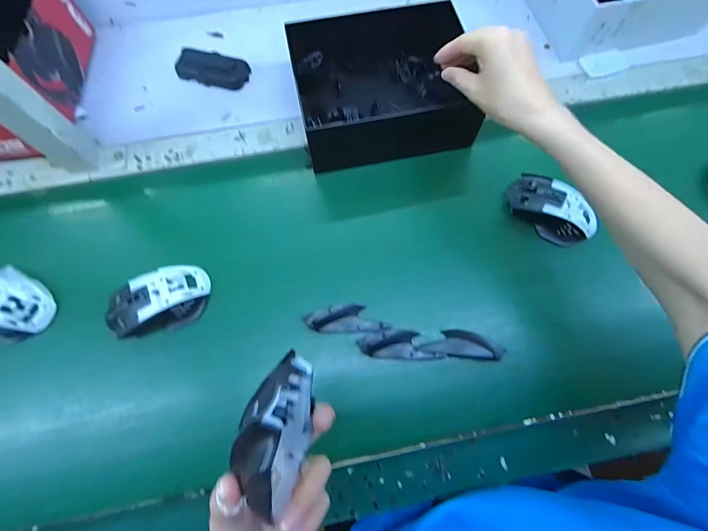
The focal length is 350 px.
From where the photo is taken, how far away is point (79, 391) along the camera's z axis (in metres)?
0.402

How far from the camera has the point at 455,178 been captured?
0.479 metres

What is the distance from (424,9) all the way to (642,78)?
35.7 centimetres

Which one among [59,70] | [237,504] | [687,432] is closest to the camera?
[237,504]

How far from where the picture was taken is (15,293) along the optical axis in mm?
411

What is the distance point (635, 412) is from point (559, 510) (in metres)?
0.193

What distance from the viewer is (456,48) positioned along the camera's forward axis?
0.346 meters

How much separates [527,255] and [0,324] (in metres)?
0.629

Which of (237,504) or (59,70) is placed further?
(59,70)

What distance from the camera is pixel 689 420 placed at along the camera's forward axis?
235mm

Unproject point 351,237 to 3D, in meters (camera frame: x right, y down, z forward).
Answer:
(-0.003, -0.042, 0.518)

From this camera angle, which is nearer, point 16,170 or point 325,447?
point 325,447

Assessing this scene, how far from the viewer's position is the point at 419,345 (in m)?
0.403

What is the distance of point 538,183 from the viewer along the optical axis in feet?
1.432

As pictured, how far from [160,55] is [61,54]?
128mm

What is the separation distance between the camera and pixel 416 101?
49.3cm

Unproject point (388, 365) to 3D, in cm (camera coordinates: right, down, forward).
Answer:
(4.1, 11.7, 40.4)

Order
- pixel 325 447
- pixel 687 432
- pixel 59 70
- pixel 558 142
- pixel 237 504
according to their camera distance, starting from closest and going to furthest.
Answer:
1. pixel 237 504
2. pixel 687 432
3. pixel 558 142
4. pixel 325 447
5. pixel 59 70

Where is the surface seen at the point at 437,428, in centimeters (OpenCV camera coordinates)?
(9.5, 18.4, 38.9)

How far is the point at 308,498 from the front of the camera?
0.764 feet

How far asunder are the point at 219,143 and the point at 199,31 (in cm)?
23.0

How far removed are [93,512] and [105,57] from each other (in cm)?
62.1

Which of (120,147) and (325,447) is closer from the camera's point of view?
(325,447)
